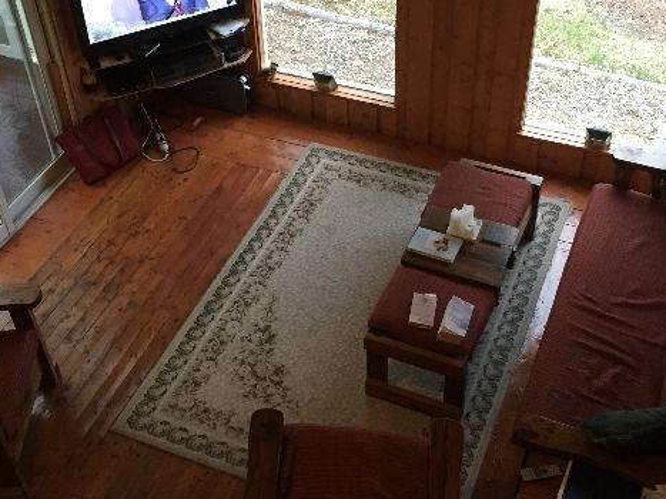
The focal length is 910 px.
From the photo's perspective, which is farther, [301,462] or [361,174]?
[361,174]

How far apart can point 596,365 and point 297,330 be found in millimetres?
1488

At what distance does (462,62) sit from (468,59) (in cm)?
4

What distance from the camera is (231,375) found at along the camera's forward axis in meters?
4.37

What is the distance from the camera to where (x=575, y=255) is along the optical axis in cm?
428

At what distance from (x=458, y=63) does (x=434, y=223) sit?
4.13 ft

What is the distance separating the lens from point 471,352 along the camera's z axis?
394 centimetres

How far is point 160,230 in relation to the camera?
16.9ft

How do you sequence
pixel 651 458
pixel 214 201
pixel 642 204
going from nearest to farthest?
pixel 651 458 < pixel 642 204 < pixel 214 201

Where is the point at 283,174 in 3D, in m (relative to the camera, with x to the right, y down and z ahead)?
(-0.30, -0.46, 5.53)

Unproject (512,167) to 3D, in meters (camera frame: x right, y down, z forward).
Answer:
(1.10, -0.50, 5.57)

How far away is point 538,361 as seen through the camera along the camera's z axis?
3.80 metres

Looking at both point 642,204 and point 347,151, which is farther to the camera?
point 347,151

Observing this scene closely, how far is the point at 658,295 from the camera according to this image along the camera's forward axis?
4.06 metres

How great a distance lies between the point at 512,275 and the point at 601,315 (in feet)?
3.00

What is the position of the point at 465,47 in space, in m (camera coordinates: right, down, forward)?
(0.76, -1.16, 5.18)

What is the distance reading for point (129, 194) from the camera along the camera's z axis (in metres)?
5.40

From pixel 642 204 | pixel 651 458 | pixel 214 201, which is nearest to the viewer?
pixel 651 458

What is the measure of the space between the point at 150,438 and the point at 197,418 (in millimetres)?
224

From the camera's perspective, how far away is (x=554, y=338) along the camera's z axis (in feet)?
12.8

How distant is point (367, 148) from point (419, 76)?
587 millimetres

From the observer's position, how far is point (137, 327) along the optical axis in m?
4.61

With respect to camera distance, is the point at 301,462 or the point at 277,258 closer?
the point at 301,462
